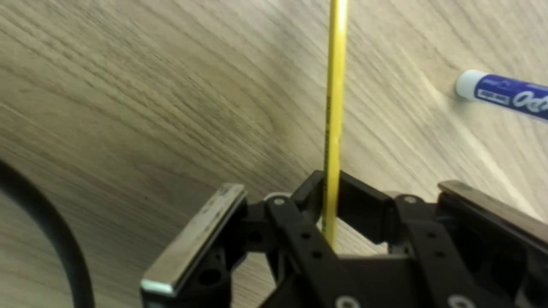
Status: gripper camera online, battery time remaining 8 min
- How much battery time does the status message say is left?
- 8 min
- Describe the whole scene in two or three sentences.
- A black gripper holds a thin yellow stick that looks like a pencil above a light wood-grain surface. A blue-purple tube with a white end and white lettering lies at the right edge, partly out of view. A thick black cable curves along the left side.
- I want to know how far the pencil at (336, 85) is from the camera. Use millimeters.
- The depth is 139 mm.
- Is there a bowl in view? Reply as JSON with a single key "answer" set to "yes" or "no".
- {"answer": "no"}
